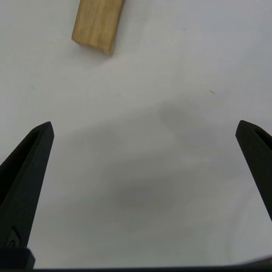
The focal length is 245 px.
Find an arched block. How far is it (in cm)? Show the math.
Location: (97, 24)
Opposite edges: (76, 17), (117, 27)
Apparent size = sqrt((117 - 76)^2 + (27 - 17)^2) = 42 px
True size ≈ 2.9 cm
Distance = focal length * true size / apparent size = 245 * 2.9 / 42 = 16.9 cm
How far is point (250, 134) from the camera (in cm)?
10.9
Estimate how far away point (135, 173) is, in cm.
22.1
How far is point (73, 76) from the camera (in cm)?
20.4
